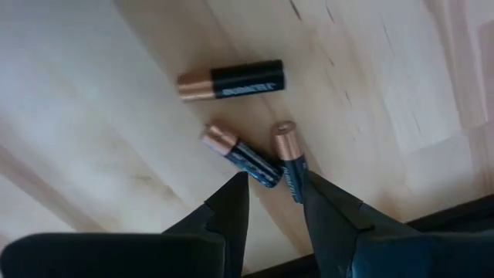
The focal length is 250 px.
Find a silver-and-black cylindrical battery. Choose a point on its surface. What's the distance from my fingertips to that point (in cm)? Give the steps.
Where the fingertips would meet: pixel (273, 184), depth ~ 10.9 cm
Silver-and-black cylindrical battery: pixel (220, 139), depth ~ 12.6 cm
Ahead = object depth - fingertip depth = 12.6 - 10.9 = 1.7 cm
Right of the fingertips ~ -2.5 cm
Down from the fingertips ~ -2.0 cm
Distance = sqrt(ahead**2 + right**2 + down**2) = sqrt(1.7**2 + (-2.5)**2 + (-2.0)**2) = 3.6 cm
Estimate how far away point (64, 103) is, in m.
0.128
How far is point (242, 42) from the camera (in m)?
0.112
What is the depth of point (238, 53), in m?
0.115
